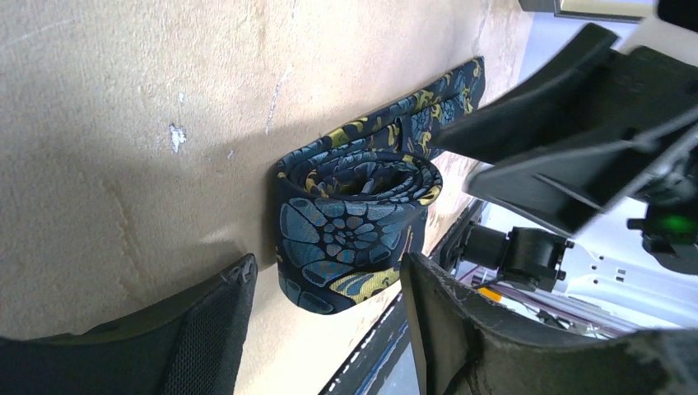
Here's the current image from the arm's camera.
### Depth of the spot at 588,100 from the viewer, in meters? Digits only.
0.212

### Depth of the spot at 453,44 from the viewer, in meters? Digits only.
0.303

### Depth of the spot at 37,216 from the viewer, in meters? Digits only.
0.085

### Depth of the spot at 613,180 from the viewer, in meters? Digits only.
0.187

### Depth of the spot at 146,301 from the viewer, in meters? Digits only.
0.119

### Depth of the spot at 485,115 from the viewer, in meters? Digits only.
0.214

